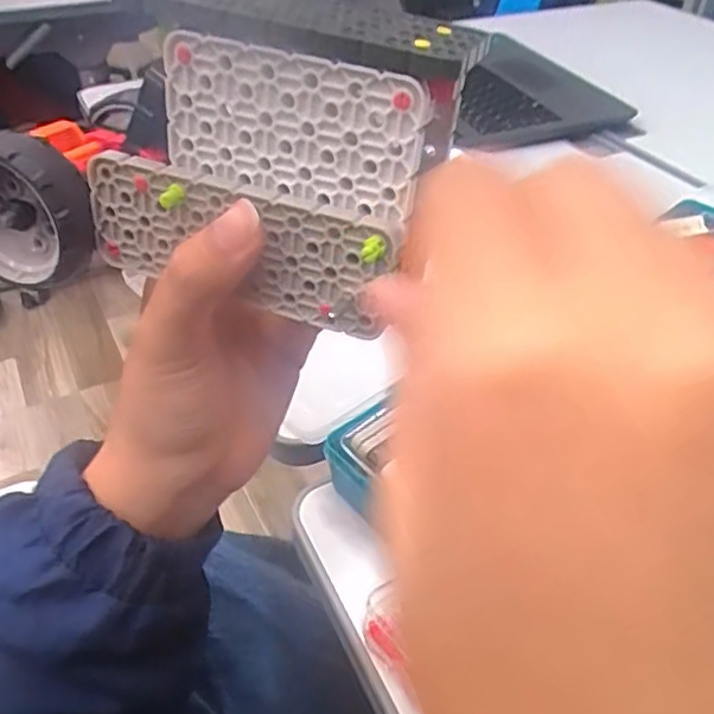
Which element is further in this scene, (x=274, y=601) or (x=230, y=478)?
(x=274, y=601)

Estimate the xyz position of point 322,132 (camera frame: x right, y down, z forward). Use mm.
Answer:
(-9, -60, 183)

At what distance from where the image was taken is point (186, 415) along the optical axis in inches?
9.05

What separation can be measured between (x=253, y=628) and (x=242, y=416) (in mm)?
224

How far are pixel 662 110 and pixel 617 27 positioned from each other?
0.19 meters

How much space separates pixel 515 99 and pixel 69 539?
2.217 ft

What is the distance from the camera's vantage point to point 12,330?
143.5 cm

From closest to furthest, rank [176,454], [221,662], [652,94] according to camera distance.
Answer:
[176,454] → [221,662] → [652,94]

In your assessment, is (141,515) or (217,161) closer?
(217,161)

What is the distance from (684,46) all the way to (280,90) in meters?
1.30

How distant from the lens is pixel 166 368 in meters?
0.22

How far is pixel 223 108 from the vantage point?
0.627 ft

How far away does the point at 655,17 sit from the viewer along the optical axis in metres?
1.19

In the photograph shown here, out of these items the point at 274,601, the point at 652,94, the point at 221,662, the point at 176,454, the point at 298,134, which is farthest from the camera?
the point at 652,94

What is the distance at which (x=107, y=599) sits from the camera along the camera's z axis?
9.68 inches

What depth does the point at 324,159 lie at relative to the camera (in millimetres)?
186

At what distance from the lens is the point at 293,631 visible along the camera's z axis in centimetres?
43.1

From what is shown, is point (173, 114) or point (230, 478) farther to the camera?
point (230, 478)

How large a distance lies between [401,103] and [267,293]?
70 millimetres

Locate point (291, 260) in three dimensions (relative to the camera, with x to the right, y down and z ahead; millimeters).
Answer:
(-19, -28, 201)

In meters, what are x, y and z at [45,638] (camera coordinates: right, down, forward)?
(-0.111, 0.101, 0.243)

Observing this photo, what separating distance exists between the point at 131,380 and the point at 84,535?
0.06 meters

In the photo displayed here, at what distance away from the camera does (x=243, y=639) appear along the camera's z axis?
406 mm
